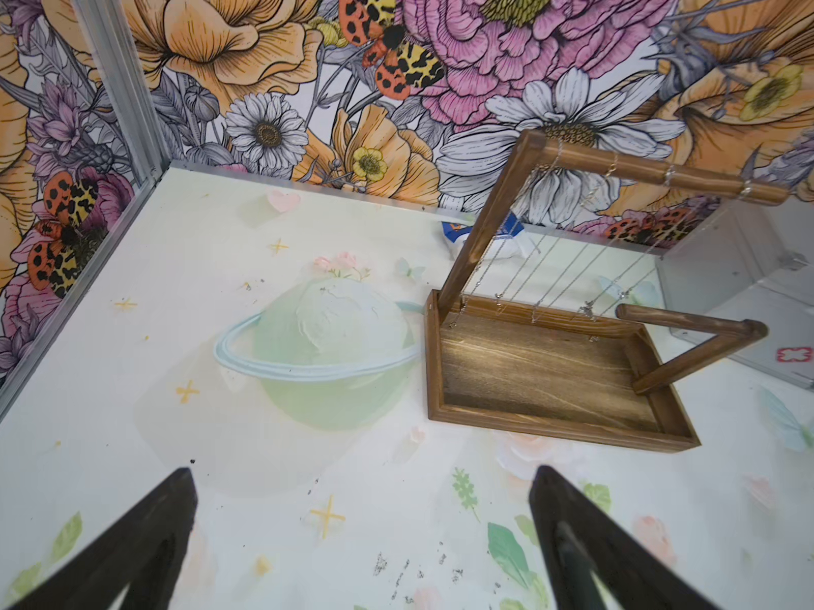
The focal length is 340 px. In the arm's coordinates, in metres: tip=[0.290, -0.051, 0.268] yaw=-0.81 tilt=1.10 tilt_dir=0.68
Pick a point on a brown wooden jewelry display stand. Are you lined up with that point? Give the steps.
Brown wooden jewelry display stand: pixel (518, 369)
Spot straight below the gripper: (325, 537)
Error right in the image ≈ 0.235 m
Error up in the image ≈ 0.168 m
Image right, in the arm's axes = (cos(yaw), sin(yaw)) = (cos(-0.81), sin(-0.81)) = (0.689, -0.724)
Image up, in the arm's axes = (-sin(yaw), cos(yaw)) = (0.724, 0.689)
Move = error right * image right + error up * image up = 0.235 * (0.689, -0.724) + 0.168 * (0.724, 0.689) = (0.284, -0.054) m
Goal = tip + move = (0.290, -0.051) + (0.284, -0.054) = (0.574, -0.105) m
Length of the move = sqrt(0.284^2 + (-0.054)^2) = 0.289 m
Lined up (within 0.02 m)? 0.289 >= 0.02, so no
